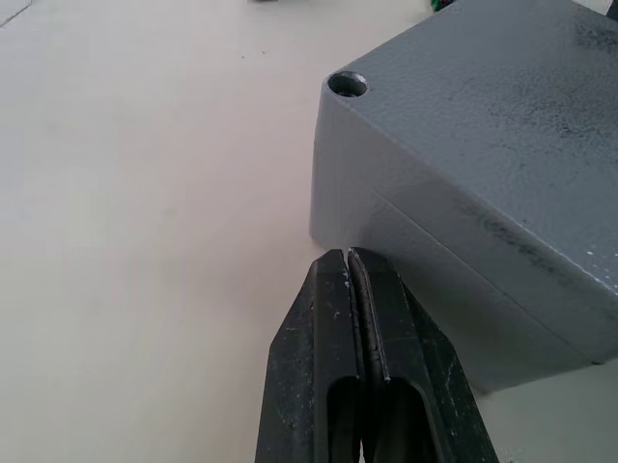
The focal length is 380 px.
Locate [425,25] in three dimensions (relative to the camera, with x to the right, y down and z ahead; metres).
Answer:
(0.027, -0.048, 0.089)

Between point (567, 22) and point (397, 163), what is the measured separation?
0.061 m

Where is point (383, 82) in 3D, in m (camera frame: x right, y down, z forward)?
(0.015, -0.029, 0.076)

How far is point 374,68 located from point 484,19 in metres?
0.037

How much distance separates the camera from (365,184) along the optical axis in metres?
0.081

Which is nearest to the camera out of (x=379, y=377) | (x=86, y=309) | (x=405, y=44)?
(x=379, y=377)

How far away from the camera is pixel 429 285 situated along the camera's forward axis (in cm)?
7.6

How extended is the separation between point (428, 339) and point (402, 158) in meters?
0.033

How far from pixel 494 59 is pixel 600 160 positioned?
0.031 meters

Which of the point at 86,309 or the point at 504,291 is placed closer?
the point at 504,291

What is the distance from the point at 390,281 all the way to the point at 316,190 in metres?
0.034

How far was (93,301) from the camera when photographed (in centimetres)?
11.0

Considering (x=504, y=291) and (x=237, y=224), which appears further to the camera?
(x=237, y=224)

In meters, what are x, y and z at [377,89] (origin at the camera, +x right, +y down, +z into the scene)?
(0.013, -0.028, 0.074)

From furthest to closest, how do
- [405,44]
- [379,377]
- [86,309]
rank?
1. [86,309]
2. [405,44]
3. [379,377]

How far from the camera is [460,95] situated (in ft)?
0.249

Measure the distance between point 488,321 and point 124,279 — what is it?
99 mm

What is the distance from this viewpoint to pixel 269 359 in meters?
0.066

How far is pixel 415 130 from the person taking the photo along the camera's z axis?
7.2 cm

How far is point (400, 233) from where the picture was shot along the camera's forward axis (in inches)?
3.22

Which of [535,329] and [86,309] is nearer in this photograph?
[535,329]

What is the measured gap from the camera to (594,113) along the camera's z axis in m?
0.075

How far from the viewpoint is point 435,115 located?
0.073 m
